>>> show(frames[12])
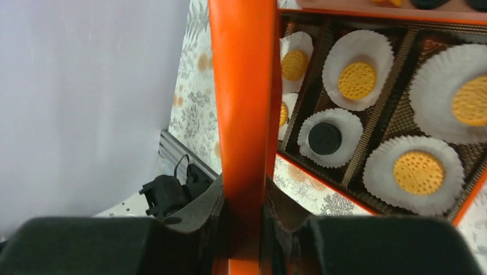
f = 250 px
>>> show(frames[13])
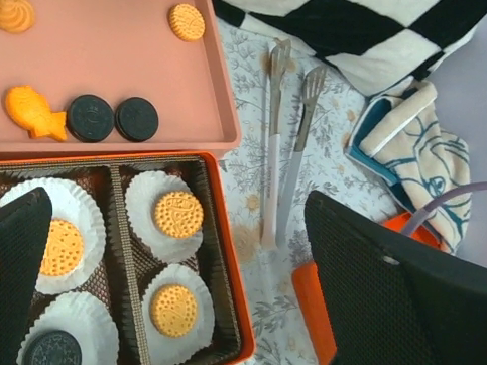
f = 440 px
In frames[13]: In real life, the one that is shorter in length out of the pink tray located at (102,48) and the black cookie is the black cookie.
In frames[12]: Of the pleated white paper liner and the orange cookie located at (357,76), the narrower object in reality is the orange cookie.
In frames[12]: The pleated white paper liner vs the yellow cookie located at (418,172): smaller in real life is the yellow cookie.
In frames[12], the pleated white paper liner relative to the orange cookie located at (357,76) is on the right.
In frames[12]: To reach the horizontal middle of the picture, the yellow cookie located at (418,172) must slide left.
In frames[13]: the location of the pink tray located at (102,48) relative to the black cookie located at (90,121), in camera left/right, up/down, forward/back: 2 millimetres to the right, 78 millimetres up and 46 millimetres forward
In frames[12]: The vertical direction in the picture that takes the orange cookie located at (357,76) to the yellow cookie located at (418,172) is down.
